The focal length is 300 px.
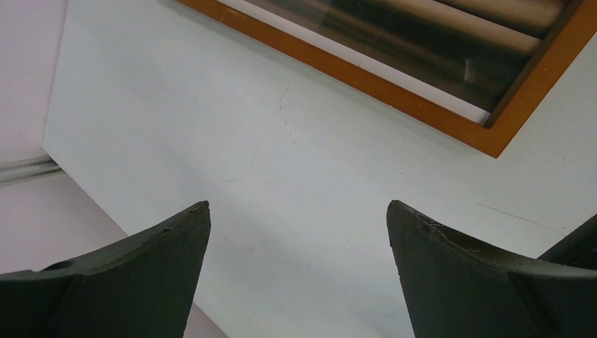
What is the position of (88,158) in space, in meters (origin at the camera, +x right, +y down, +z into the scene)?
(-0.380, -0.019, 0.538)

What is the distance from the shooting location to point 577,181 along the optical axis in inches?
10.36

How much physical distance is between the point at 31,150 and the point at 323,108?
59.2 centimetres

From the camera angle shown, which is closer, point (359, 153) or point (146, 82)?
point (359, 153)

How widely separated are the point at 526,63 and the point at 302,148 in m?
0.229

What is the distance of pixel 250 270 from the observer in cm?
44.2

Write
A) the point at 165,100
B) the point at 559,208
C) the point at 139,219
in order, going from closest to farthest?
the point at 559,208
the point at 165,100
the point at 139,219

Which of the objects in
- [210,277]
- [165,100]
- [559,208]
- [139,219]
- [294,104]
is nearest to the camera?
[559,208]

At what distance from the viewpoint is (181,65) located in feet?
1.343

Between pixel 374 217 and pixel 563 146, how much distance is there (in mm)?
184

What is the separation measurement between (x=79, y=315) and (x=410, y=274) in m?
0.104

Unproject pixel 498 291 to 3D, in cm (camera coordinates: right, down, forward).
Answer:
(4.3, 2.6, 6.5)

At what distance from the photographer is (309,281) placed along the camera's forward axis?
403 millimetres

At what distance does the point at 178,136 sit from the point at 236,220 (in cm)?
14.8

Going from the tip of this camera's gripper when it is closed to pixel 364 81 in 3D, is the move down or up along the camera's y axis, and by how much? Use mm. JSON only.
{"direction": "up", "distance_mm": 110}

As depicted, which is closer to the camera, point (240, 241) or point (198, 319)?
point (240, 241)

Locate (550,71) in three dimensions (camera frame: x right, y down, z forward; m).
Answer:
(0.205, -0.080, 0.245)

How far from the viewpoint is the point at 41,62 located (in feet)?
1.628

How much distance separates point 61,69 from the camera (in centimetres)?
51.2

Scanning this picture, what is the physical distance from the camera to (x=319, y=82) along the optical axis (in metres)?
0.338

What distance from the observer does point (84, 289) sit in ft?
0.206

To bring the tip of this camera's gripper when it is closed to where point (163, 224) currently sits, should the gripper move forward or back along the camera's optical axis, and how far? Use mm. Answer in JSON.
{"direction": "back", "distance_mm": 38}

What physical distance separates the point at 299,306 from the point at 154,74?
1.271 ft

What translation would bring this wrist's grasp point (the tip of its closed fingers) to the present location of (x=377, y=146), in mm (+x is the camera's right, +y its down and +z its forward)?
(85, -44, 178)

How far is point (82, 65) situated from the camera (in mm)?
490

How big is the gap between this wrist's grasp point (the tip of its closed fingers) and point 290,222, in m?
0.251
